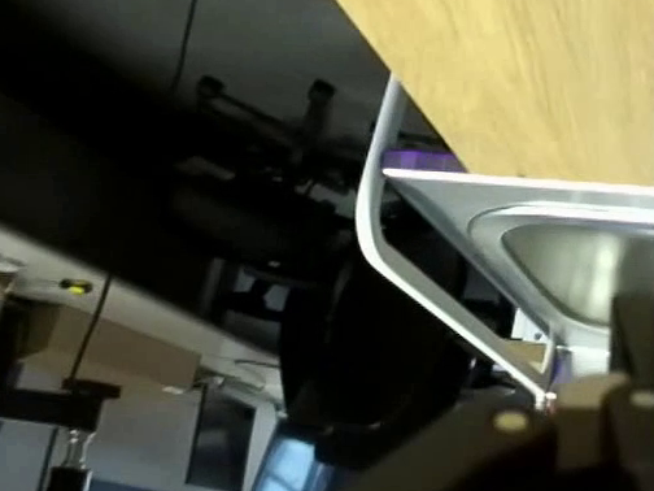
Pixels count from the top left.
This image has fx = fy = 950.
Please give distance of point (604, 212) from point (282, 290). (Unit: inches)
~99.7in
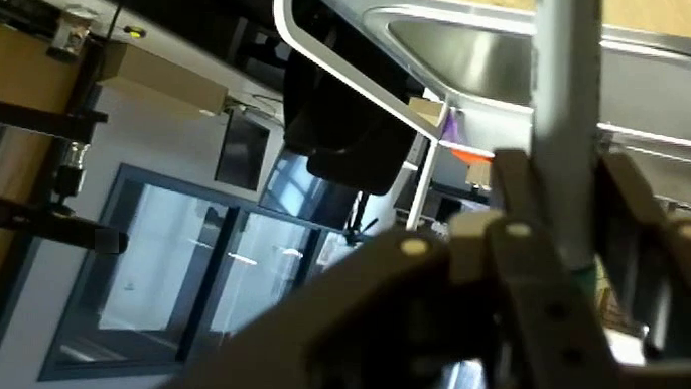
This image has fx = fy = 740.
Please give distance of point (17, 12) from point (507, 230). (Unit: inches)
~115.7in
